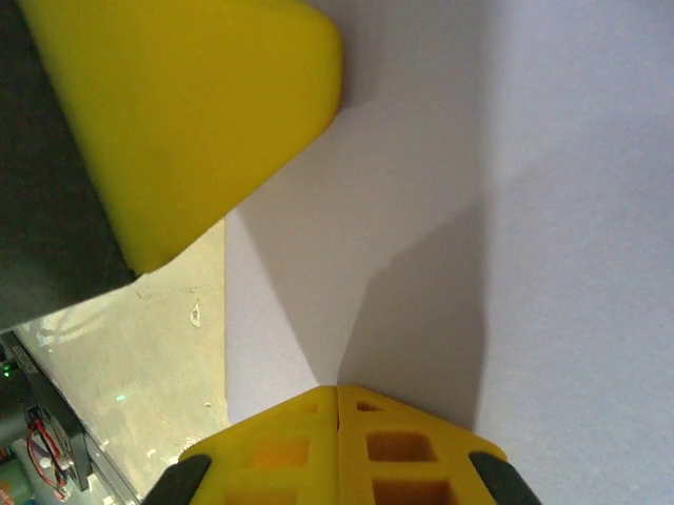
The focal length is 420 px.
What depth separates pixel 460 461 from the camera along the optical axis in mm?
61

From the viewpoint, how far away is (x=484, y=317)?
0.066m

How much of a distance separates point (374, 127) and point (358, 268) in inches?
1.04

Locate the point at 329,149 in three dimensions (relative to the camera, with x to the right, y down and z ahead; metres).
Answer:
(-0.001, -0.019, 0.077)

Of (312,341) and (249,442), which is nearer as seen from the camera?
(249,442)

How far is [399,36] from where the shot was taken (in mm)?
62

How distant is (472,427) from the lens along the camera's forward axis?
7.4 centimetres

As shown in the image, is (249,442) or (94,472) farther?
(94,472)

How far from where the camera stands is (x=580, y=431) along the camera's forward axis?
61mm

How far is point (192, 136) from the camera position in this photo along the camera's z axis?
0.047 metres

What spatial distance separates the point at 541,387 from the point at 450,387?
0.016 m

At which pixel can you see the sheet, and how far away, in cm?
(337,305), 8.7 cm

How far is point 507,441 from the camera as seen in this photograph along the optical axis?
70 mm

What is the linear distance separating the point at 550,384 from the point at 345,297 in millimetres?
39

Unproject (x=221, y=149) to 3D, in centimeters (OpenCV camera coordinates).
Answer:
(-1.4, -1.3, 5.1)

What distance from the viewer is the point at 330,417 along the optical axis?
0.248ft

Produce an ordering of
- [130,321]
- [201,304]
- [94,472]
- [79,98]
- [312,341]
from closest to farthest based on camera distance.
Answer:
[79,98]
[312,341]
[201,304]
[130,321]
[94,472]

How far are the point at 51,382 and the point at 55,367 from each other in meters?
0.044
